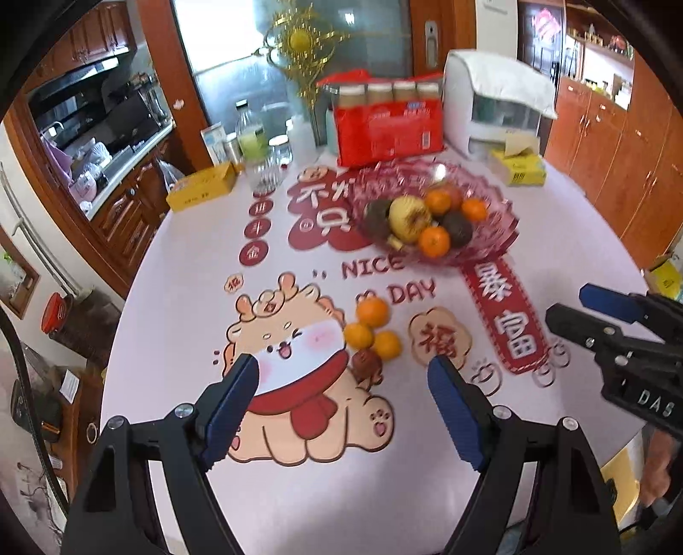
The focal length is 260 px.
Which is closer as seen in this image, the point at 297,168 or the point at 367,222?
the point at 367,222

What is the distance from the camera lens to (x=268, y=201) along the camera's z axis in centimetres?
53.1

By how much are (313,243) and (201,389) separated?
0.952ft

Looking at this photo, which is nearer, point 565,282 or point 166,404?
point 166,404

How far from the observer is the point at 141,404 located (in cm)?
29.1

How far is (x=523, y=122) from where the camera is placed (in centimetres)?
45.6

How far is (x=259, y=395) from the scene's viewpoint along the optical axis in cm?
29.4

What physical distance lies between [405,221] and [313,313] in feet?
0.600

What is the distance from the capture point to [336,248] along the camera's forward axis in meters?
0.422

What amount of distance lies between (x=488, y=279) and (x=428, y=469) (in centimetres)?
27.8

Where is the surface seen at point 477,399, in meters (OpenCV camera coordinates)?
(0.049, 0.039, 0.079)

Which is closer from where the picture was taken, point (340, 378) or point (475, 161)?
point (340, 378)

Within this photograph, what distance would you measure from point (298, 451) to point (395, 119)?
63.2cm

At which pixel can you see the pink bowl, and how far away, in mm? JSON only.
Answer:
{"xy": [503, 230], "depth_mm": 334}

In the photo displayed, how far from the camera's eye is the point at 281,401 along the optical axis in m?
0.288

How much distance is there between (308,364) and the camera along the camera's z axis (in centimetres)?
31.2

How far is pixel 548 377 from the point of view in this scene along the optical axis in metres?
0.252

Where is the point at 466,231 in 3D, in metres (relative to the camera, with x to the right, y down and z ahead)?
(0.187, -0.086, 0.349)
